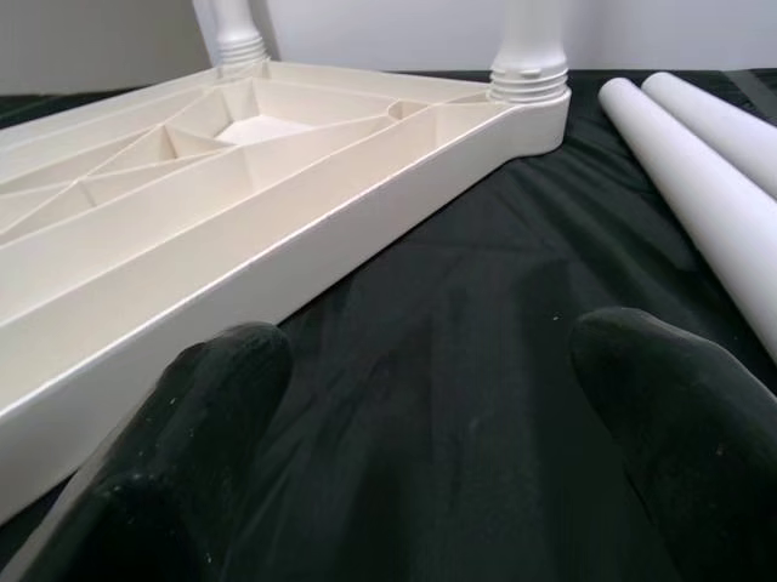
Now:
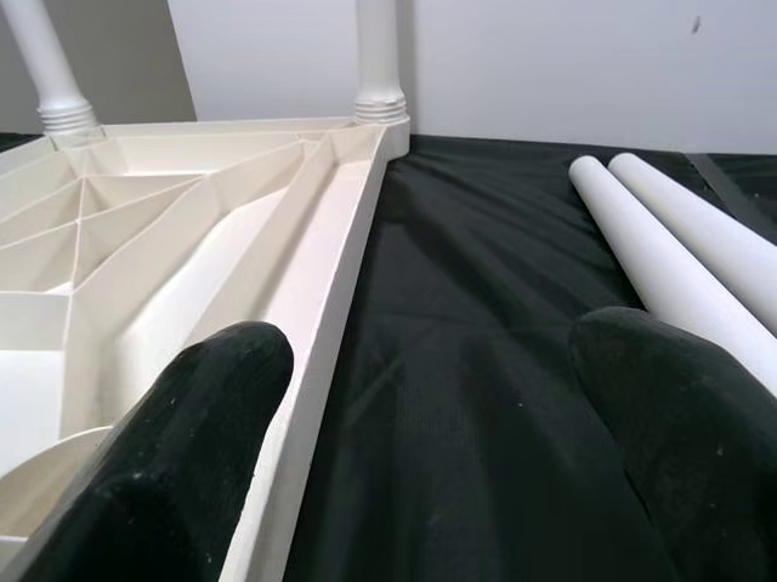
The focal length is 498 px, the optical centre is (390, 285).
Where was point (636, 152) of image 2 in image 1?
[672, 72]
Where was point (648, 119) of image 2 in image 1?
[686, 38]
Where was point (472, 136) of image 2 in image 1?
hidden
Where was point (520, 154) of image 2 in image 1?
hidden
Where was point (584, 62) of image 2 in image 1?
out of view
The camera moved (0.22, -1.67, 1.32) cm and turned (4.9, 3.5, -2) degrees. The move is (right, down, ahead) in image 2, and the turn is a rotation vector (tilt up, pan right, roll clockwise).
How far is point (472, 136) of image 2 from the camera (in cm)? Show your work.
Same point in image 1: hidden, so can't triangulate
Estimated depth ≈ 50.4 cm
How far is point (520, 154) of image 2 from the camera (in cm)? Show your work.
Same point in image 1: hidden, so can't triangulate
Estimated depth ≈ 46.0 cm
